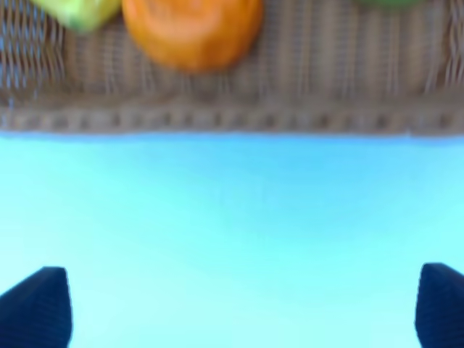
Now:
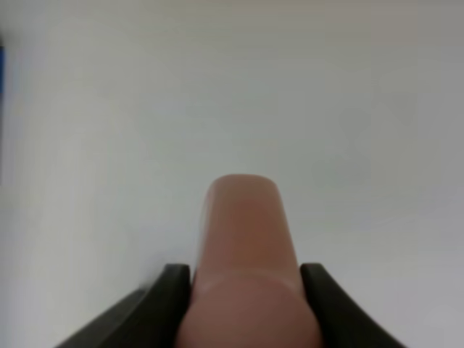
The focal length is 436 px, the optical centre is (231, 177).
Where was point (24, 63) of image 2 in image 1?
out of view
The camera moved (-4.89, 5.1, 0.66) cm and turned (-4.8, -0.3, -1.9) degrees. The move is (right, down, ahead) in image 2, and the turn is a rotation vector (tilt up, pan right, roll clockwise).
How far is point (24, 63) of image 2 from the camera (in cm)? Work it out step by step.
Same point in image 1: out of view, so can't triangulate
Depth ≈ 29.1 cm
